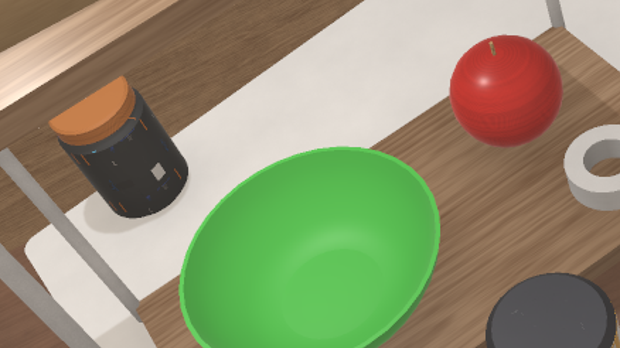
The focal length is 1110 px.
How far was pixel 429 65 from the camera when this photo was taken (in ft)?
2.835

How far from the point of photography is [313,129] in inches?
34.00

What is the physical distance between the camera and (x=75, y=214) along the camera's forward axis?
2.940 ft

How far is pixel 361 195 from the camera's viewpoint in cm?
75.0

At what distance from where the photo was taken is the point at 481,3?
88.9 cm

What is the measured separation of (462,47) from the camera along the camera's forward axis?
0.864 meters
